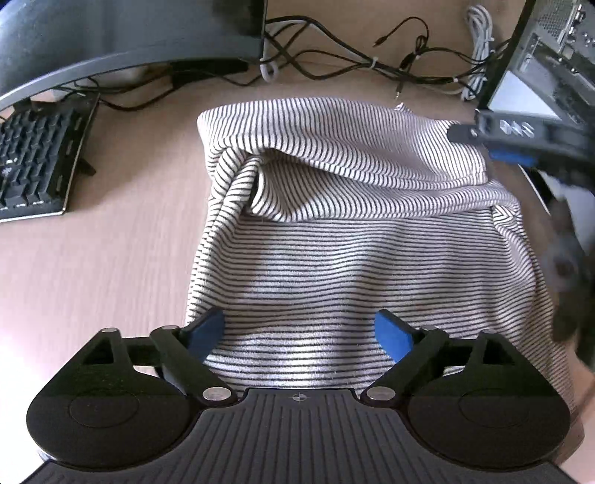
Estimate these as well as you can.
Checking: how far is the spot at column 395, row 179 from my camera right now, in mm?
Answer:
207 millimeters.
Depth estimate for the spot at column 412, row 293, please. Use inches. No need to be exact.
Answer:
7 inches.
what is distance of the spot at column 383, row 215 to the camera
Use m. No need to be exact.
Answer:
0.21 meters.
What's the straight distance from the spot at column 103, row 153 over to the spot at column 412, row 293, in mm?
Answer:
310 millimeters.
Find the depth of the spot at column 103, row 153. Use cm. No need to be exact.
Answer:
23 centimeters.
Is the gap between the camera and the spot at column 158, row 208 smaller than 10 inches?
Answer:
Yes.
